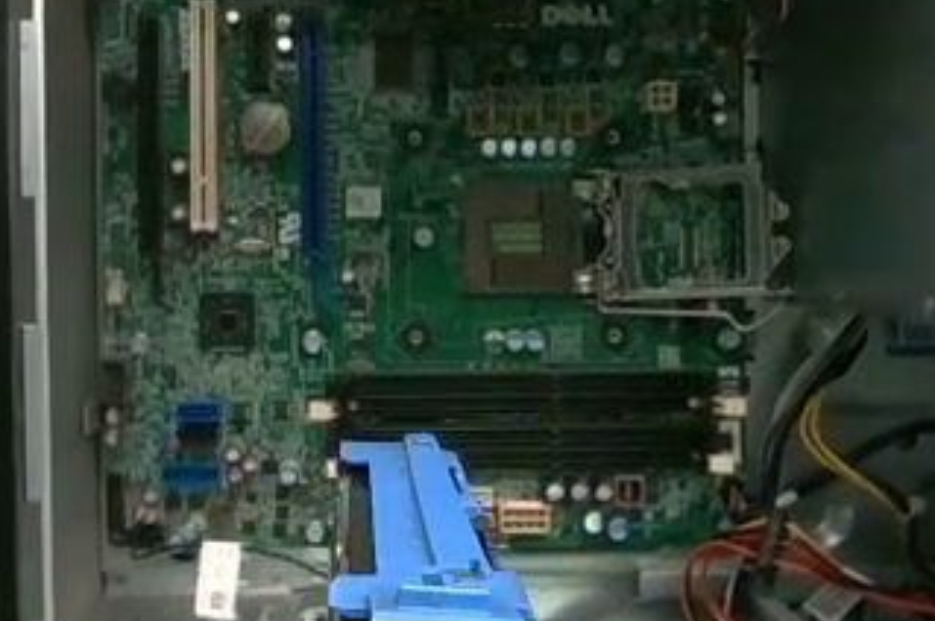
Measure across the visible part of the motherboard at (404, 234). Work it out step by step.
Real size ≈ 24.3 cm
Edges: (104, 234), (772, 234)
Size in the image = 772 - 104 = 668 px
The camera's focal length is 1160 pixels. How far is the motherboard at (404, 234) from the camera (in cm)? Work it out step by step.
Distance = focal length * real size / size in the image = 1160 * 24.3 / 668 = 42.2 cm
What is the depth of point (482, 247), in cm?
43.2
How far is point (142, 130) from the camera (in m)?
0.434
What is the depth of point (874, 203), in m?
0.341
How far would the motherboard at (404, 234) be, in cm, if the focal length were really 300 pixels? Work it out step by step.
Distance = focal length * real size / size in the image = 300 * 24.3 / 668 = 10.9 cm
